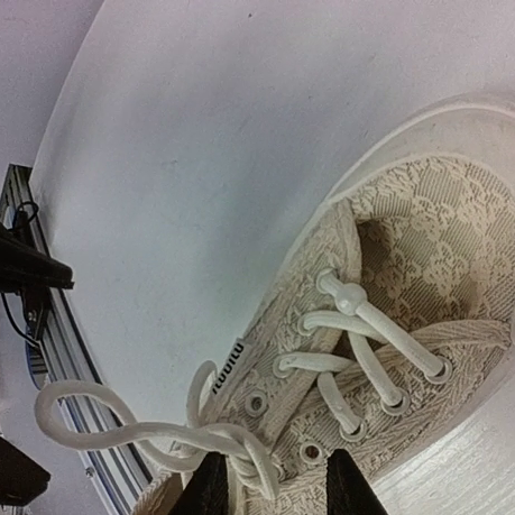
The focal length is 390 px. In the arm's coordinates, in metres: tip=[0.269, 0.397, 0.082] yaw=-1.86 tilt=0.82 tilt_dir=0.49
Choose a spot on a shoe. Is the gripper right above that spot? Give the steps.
Shoe: pixel (439, 260)
Where the gripper would land: (333, 437)
Error right in the picture ≈ 0.028 m
Error up in the picture ≈ 0.055 m
Picture right, in the arm's axes = (cos(yaw), sin(yaw)) = (cos(-1.86), sin(-1.86)) = (-0.285, -0.958)
Picture up, in the arm's axes = (-sin(yaw), cos(yaw)) = (0.958, -0.285)
Move = error right × picture right + error up × picture up = 0.028 × (-0.285, -0.958) + 0.055 × (0.958, -0.285) = (0.045, -0.042) m
Goal = tip + move = (0.269, 0.397) + (0.045, -0.042) = (0.314, 0.355) m
Distance to move = √(0.045² + (-0.042)²) = 0.062 m
Lined up (within 0.02 m)? 0.062 ≥ 0.02, so no
